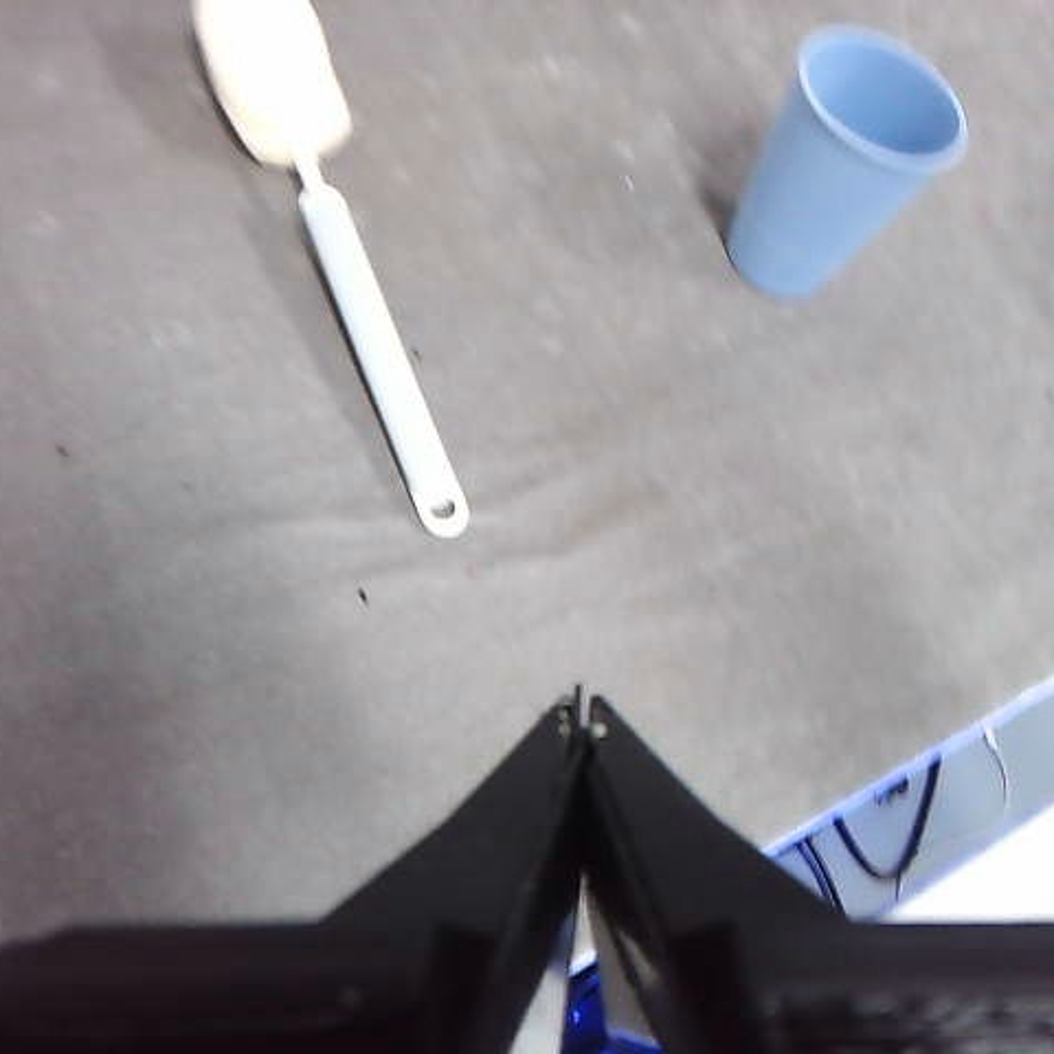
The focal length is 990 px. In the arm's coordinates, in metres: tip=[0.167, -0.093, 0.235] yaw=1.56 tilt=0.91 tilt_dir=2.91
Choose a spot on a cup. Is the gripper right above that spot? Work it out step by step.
Cup: pixel (868, 99)
Going straight down, the gripper lands at: (397, 958)
Error right in the image ≈ 0.185 m
Error up in the image ≈ 0.377 m
Image right, in the arm's axes = (cos(yaw), sin(yaw)) = (cos(1.56), sin(1.56)) = (0.011, 1.000)
Image up, in the arm's axes = (-sin(yaw), cos(yaw)) = (-1.000, 0.011)
Move = error right × image right + error up × image up = 0.185 × (0.011, 1.000) + 0.377 × (-1.000, 0.011) = (-0.375, 0.189) m
Target = tip + move = (0.167, -0.093) + (-0.375, 0.189) = (-0.208, 0.096) m
Length of the move = √((-0.375)² + 0.189²) = 0.420 m
Lined up (within 0.02 m)? 0.420 ≥ 0.02, so no
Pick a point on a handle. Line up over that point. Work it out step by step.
Handle: pixel (405, 416)
Going straight down, the gripper lands at: (397, 958)
Error right in the image ≈ -0.016 m
Error up in the image ≈ 0.201 m
Image right, in the arm's axes = (cos(yaw), sin(yaw)) = (cos(1.56), sin(1.56)) = (0.011, 1.000)
Image up, in the arm's axes = (-sin(yaw), cos(yaw)) = (-1.000, 0.011)
Move = error right × image right + error up × image up = -0.016 × (0.011, 1.000) + 0.201 × (-1.000, 0.011) = (-0.201, -0.014) m
Target = tip + move = (0.167, -0.093) + (-0.201, -0.014) = (-0.034, -0.107) m
Length of the move = √((-0.201)² + (-0.014)²) = 0.201 m
Lined up before the move (within 0.02 m)? 0.201 ≥ 0.02, so no
